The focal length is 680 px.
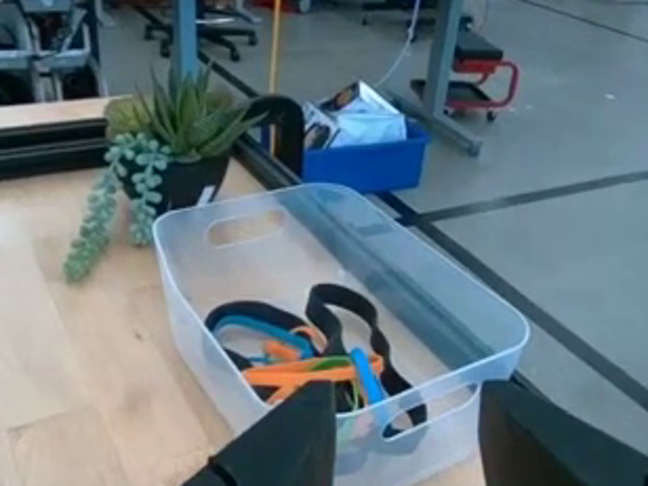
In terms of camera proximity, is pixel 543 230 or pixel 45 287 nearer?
pixel 45 287

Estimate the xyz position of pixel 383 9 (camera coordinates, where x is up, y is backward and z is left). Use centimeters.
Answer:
(162.0, -486.0, -42.1)

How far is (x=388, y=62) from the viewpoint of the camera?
3790 mm

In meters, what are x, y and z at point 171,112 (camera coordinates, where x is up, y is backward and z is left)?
(0.097, -0.524, 0.115)

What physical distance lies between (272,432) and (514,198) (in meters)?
2.61

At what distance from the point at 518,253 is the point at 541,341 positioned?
18.83 inches

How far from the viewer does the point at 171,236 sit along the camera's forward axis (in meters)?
0.41

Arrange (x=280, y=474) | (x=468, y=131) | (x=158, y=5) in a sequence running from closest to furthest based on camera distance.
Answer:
(x=280, y=474) < (x=468, y=131) < (x=158, y=5)

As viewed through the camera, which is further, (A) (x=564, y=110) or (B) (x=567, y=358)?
(A) (x=564, y=110)

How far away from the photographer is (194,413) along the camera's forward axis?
37.8 centimetres

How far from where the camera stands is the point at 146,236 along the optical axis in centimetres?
52.6

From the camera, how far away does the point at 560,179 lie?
276.8cm

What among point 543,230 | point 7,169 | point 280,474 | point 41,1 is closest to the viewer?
point 280,474

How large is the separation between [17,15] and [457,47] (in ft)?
6.21

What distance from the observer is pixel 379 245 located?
455 millimetres

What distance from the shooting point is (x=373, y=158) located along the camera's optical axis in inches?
97.05

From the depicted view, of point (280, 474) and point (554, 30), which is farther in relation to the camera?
point (554, 30)

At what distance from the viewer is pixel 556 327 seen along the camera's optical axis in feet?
6.20

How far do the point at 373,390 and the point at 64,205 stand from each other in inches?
13.88

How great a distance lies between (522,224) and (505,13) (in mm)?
3494

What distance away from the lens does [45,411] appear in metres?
0.37

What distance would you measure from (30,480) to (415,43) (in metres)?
3.97

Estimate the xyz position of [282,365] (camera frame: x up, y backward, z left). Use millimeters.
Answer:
(-68, -374, 23)
